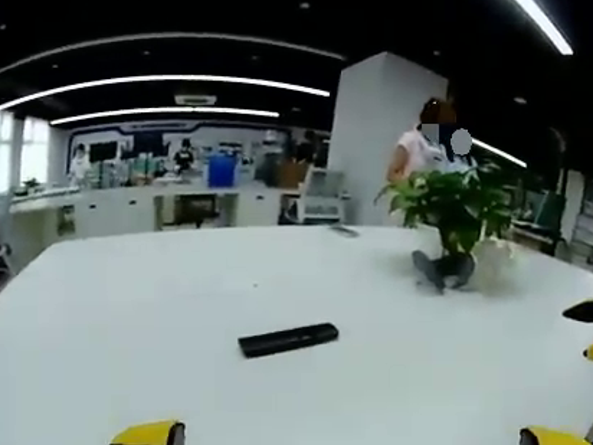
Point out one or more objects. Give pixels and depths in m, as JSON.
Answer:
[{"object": "black remote control", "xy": [287, 340], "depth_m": 0.402}, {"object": "potted green plant", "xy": [454, 216], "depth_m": 0.684}, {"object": "white table", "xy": [356, 439], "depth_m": 0.237}]

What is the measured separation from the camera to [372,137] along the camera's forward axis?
2.821 meters

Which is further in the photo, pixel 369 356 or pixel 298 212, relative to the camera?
pixel 298 212

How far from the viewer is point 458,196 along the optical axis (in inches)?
26.35

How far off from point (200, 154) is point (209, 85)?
1189 millimetres

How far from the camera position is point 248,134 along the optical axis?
5178mm

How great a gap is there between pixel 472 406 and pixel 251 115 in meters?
5.452

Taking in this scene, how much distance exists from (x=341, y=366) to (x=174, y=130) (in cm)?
520.5

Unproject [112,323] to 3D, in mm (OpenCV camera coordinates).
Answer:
(-318, 148, 427)

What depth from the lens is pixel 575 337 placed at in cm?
39.4

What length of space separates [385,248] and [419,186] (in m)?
0.280

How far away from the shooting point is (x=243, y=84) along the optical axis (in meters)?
4.741

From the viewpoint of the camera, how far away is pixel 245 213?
265.2cm

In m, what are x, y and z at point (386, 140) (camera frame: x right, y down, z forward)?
(0.794, -0.777, 2.661)

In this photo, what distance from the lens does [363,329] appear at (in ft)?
1.511

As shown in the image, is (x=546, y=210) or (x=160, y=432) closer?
(x=160, y=432)

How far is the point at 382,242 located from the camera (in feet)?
3.483

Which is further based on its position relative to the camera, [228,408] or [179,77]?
[179,77]
